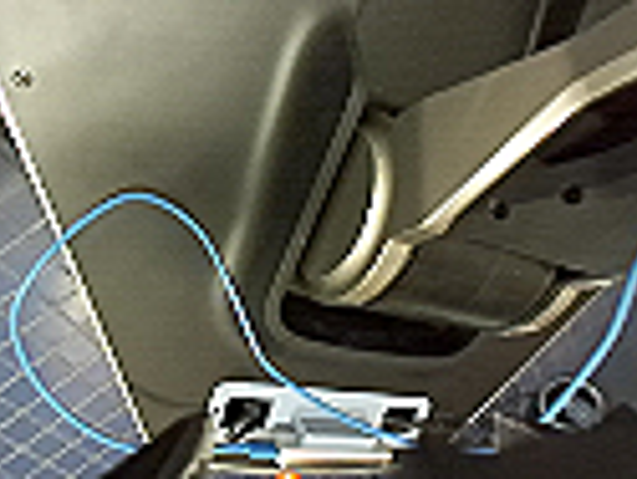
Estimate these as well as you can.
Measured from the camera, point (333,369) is 15.1 inches away.
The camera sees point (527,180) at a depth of 8.4 inches.
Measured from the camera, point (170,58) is 10.4 inches away.
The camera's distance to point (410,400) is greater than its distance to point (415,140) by 7.0 inches.
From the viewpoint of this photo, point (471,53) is 15.4 inches away.
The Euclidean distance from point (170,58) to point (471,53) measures 9.9 inches.
